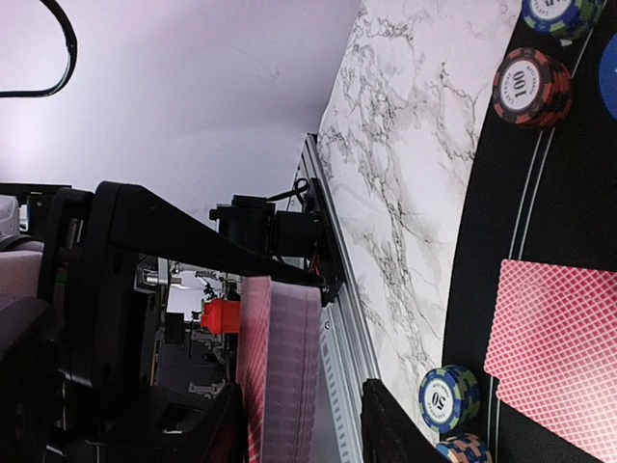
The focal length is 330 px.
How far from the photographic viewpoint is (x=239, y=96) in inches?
21.22

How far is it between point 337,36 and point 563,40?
41.5 cm

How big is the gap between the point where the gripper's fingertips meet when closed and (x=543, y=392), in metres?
0.116

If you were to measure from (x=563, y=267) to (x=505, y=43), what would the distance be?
13.3 cm

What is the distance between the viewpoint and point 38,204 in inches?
12.40

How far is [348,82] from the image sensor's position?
0.409m

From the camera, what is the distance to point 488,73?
16.9cm

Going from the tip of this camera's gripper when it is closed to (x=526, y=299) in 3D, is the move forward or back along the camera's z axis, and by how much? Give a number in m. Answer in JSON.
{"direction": "forward", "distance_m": 0.041}

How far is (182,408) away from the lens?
0.129 meters

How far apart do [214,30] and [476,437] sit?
1.848ft

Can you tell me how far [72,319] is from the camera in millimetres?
88

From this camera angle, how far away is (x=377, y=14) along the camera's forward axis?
32.7 centimetres

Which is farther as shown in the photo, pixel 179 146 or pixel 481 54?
pixel 179 146

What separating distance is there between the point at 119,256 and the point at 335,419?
0.339 meters

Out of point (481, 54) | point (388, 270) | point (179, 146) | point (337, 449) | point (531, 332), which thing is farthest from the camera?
point (179, 146)

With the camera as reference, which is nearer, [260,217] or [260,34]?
[260,217]

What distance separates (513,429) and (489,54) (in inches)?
8.48

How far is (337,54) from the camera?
0.486 metres

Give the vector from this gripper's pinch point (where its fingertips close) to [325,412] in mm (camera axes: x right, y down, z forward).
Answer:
(31, 182, 288)

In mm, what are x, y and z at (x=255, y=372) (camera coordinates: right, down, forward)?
(-12, 37, 81)

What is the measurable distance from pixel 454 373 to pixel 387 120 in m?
0.234

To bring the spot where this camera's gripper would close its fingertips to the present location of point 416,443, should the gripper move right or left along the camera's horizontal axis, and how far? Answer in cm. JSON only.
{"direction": "right", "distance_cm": 2.4}

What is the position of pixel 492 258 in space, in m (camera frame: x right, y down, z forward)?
(0.105, 0.016, 0.162)

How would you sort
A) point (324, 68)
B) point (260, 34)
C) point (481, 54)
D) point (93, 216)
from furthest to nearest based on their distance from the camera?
point (324, 68) > point (260, 34) > point (481, 54) > point (93, 216)

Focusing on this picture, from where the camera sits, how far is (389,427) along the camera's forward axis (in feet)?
0.216

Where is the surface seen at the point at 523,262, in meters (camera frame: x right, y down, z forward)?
(0.111, 0.017, 0.140)

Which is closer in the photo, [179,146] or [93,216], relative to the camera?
[93,216]
